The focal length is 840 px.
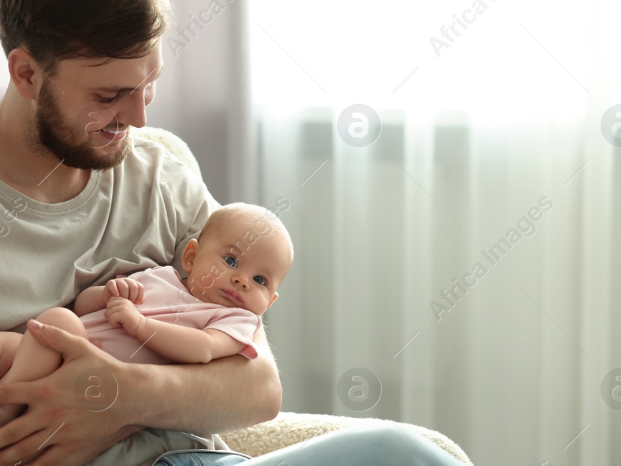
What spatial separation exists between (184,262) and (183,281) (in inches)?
1.5

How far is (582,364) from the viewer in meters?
2.07

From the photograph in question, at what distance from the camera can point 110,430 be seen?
1.05m

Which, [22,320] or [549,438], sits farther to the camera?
[549,438]

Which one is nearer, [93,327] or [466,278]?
[93,327]

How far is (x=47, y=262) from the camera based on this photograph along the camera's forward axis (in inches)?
46.3

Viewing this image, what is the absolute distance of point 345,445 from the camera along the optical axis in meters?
1.01

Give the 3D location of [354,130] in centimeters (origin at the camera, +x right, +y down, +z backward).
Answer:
(11, -26, -218)

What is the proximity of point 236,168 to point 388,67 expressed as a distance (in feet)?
1.53

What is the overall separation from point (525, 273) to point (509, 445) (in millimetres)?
438

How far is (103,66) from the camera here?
1163 mm

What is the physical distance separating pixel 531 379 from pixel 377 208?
1.87 feet

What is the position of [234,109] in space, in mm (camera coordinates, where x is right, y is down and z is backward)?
(-203, -327, -2220)

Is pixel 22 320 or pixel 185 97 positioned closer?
pixel 22 320

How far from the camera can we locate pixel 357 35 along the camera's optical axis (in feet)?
7.06

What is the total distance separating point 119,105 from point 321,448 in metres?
0.56

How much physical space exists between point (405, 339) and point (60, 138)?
1238 millimetres

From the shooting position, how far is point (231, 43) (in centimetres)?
221

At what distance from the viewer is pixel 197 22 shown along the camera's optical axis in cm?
225

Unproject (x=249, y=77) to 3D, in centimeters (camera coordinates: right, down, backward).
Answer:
(-16, -41, -222)

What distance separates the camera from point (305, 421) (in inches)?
54.5
